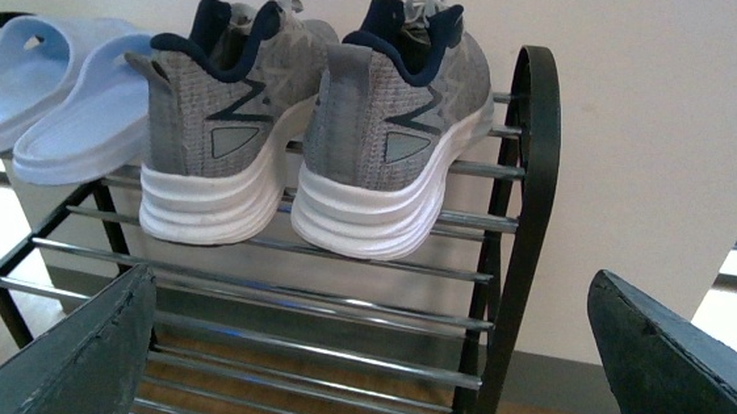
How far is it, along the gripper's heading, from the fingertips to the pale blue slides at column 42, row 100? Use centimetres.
29.7

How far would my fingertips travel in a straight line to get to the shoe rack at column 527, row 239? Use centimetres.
22.1

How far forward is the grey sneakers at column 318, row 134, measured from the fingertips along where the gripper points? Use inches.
7.6

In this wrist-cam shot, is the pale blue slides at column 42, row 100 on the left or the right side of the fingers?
left

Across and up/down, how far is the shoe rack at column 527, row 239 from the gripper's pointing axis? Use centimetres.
right 10.3, down 11.4

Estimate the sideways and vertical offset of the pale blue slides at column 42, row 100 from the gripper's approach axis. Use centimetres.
left 23.2, down 8.8

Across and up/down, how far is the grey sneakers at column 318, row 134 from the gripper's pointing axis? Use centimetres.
left 1.5, down 6.5

